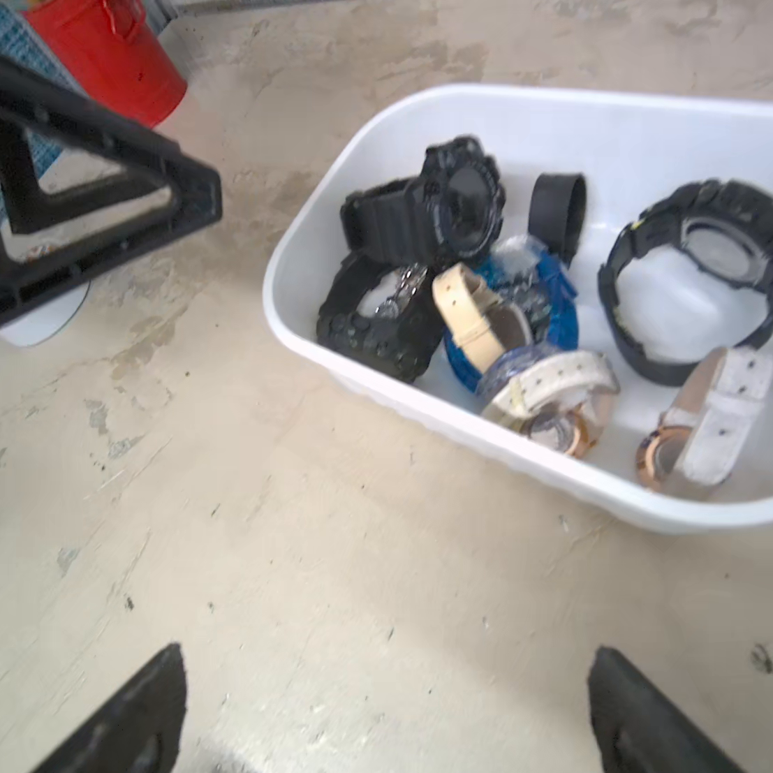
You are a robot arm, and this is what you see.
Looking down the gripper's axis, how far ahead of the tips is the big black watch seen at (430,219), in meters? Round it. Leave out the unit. 0.16
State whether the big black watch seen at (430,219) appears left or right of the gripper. right
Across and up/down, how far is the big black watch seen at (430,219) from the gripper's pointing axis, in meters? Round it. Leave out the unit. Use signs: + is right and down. 0.02, -0.07
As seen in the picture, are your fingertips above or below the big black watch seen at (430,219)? below
